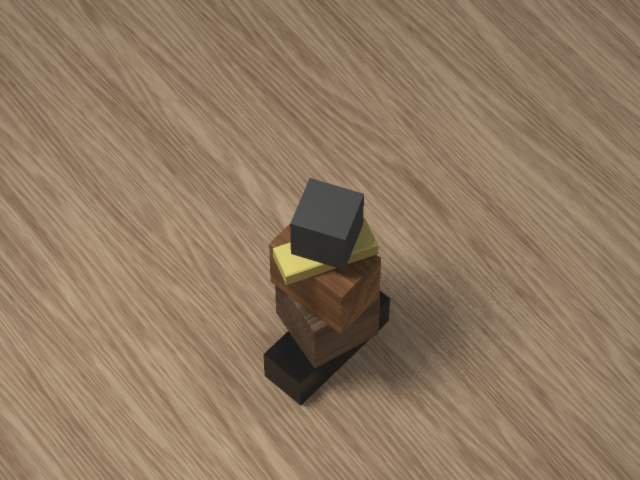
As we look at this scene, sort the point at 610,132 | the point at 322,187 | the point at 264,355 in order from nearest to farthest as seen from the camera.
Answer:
the point at 322,187 → the point at 264,355 → the point at 610,132

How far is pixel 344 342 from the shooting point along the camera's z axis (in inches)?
55.85

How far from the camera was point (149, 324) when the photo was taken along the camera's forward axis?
147.9 cm

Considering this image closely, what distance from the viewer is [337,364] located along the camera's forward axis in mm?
1452

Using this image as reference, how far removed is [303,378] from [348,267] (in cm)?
10.7

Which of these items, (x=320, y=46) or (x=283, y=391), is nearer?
(x=283, y=391)

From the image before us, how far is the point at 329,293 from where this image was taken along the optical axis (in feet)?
4.42

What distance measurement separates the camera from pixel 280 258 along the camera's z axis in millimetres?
1340

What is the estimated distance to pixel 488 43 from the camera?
5.282 feet

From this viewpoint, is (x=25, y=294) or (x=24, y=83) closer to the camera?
(x=25, y=294)

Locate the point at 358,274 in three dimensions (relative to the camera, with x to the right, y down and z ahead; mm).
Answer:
(25, 22, 1348)

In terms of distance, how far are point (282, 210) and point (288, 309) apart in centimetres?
13.5

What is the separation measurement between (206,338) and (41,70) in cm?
26.8

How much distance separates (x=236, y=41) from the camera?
63.43 inches

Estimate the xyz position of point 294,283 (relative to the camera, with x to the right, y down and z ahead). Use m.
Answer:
(-0.017, 0.029, 1.376)

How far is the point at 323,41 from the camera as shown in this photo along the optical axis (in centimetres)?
161.1

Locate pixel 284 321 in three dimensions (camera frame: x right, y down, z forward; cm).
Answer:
(-2.4, 5.6, 143.8)

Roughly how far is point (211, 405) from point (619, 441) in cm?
28.0

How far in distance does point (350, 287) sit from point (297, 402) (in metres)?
0.14

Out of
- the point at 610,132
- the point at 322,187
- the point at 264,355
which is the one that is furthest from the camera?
the point at 610,132

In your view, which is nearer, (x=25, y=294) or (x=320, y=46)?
(x=25, y=294)

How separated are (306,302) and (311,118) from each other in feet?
0.76

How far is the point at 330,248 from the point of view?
131.9 cm
